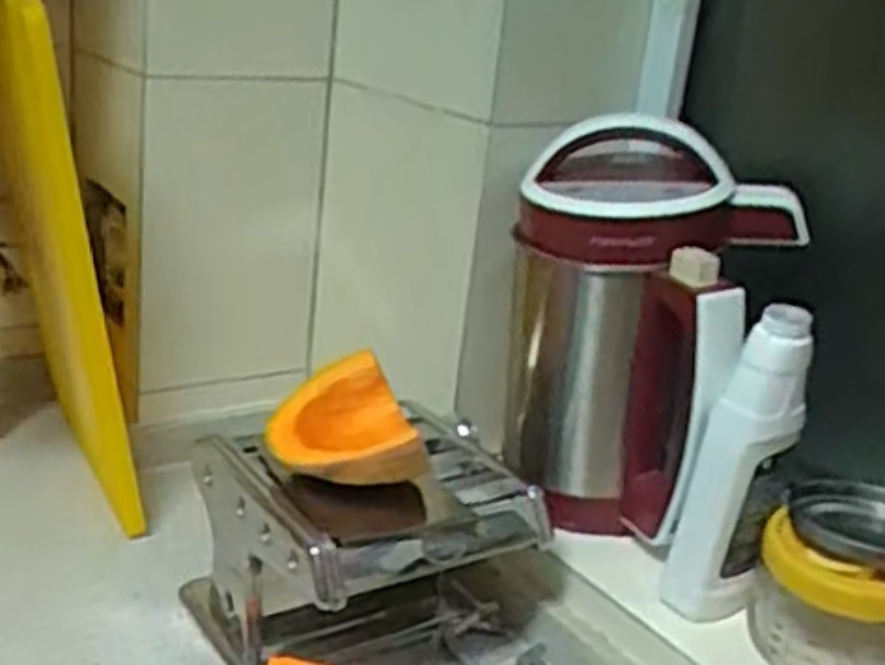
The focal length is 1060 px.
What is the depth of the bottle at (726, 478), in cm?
68.2
